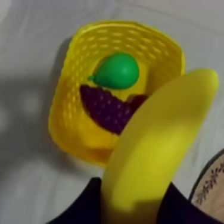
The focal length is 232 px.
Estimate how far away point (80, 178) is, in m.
0.427
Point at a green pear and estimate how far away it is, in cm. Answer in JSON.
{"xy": [117, 70], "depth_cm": 41.4}
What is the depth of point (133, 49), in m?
0.433
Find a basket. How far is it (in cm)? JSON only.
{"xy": [65, 101], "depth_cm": 37.1}
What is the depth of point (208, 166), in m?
0.448
